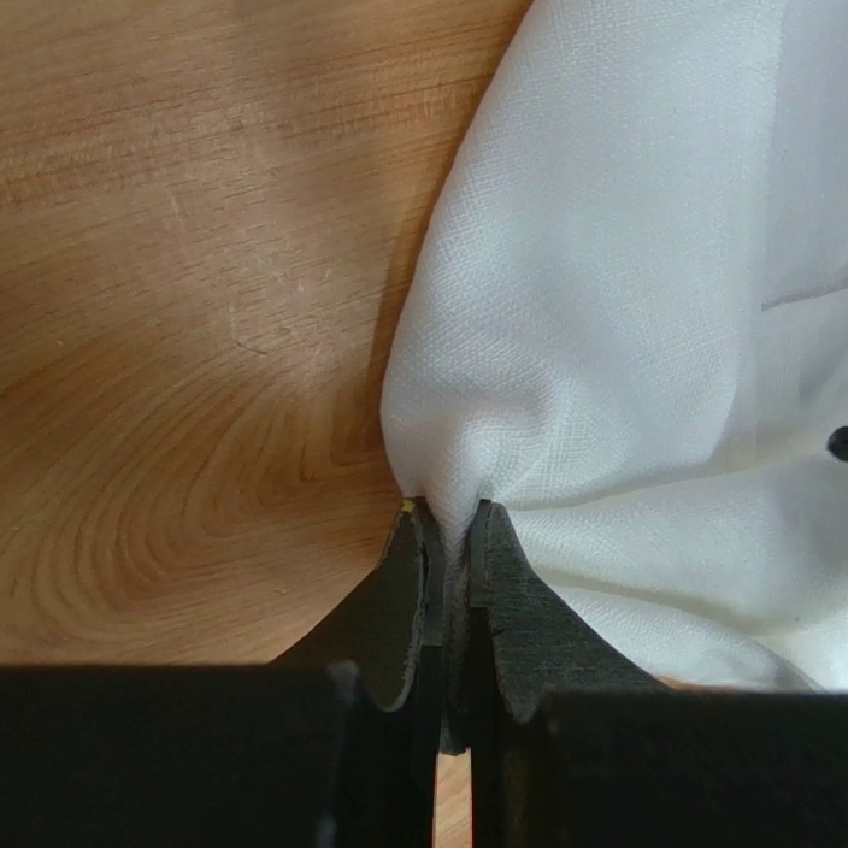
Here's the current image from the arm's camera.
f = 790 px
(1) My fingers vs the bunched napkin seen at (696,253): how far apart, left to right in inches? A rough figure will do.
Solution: 2 inches to the right
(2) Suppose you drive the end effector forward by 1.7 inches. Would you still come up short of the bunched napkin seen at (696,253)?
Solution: yes
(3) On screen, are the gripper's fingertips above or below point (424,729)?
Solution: above
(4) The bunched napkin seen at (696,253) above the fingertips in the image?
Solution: yes
